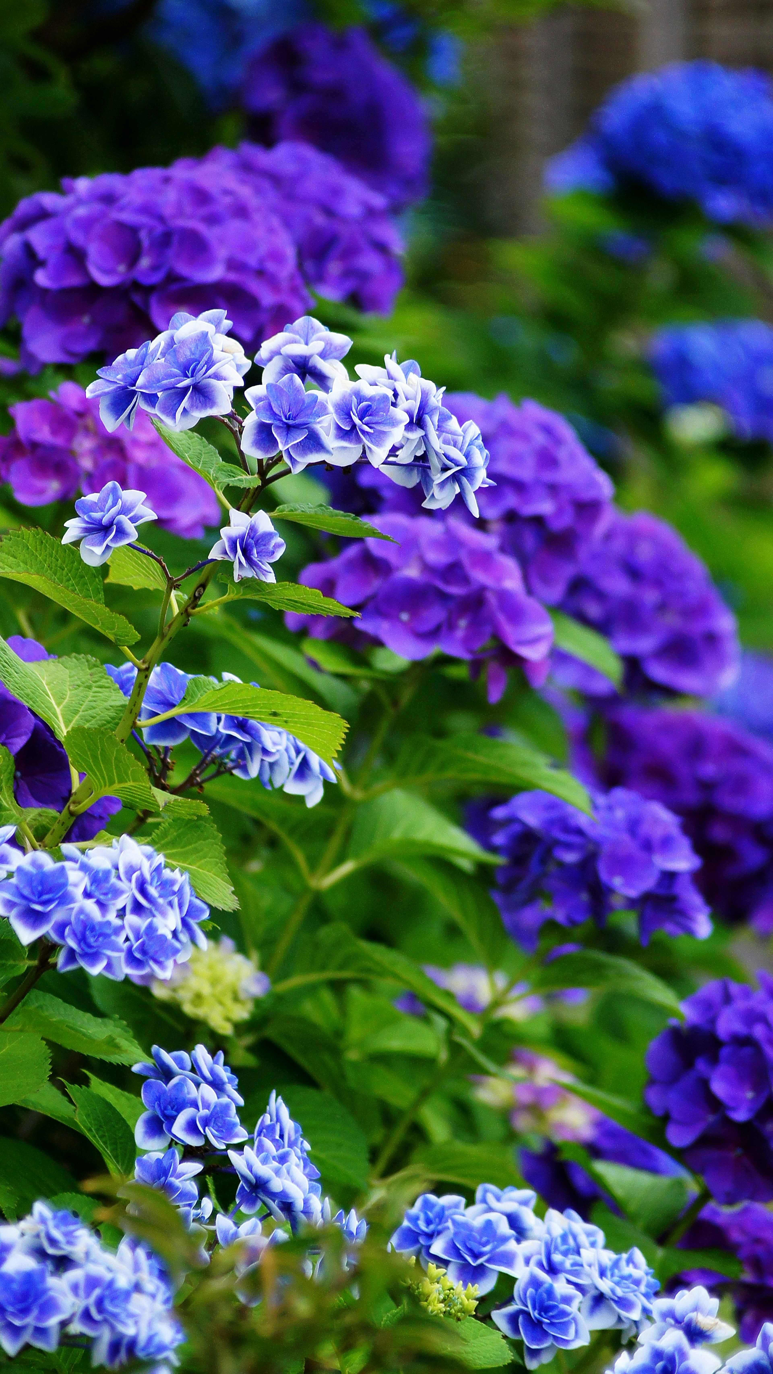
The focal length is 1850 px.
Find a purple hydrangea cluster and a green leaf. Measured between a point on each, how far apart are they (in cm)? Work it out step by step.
Purple hydrangea cluster: pixel (435, 597), depth ~ 104.3 cm
Green leaf: pixel (486, 766), depth ~ 102.8 cm
Gap in the image plane ~ 9.9 cm
Depth gap = 104.3 - 102.8 = 1.5 cm
Distance = sqrt(gap in the image plane**2 + depth gap**2) = sqrt(9.9**2 + 1.5**2) = 10.0 cm
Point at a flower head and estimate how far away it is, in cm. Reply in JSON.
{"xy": [106, 522], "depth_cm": 79.3}
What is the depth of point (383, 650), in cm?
106.3
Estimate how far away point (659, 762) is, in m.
1.42
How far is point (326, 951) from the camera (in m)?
1.04
